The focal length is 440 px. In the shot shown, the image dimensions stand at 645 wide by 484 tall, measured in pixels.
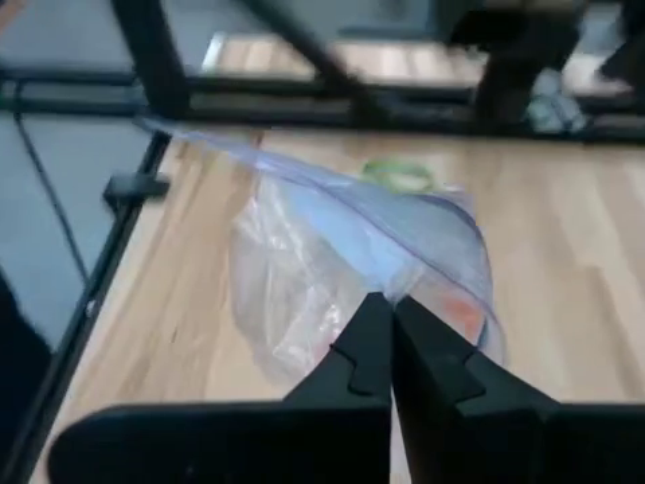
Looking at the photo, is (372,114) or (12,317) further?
(372,114)

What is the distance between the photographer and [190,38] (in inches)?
23.42

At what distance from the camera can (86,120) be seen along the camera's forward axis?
49.6 centimetres

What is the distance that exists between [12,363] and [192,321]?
0.422 ft

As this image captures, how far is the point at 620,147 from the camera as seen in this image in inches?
18.00

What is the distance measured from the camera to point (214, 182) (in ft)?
1.435

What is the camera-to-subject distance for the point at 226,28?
2.003ft

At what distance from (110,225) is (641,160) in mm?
547

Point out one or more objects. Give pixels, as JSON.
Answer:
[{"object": "clear bag", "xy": [358, 262]}]

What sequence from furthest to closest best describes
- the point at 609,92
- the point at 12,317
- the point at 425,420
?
1. the point at 609,92
2. the point at 12,317
3. the point at 425,420

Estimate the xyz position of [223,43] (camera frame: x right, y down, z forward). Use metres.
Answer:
(-0.130, -0.264, 0.588)

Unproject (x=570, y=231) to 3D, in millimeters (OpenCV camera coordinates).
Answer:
(233, -10, 390)

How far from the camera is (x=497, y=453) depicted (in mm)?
49

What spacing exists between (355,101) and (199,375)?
11.98 inches

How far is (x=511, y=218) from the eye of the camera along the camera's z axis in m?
0.402

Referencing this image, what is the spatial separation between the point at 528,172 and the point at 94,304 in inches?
16.56

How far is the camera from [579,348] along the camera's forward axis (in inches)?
12.70

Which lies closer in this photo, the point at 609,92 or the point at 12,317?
the point at 12,317
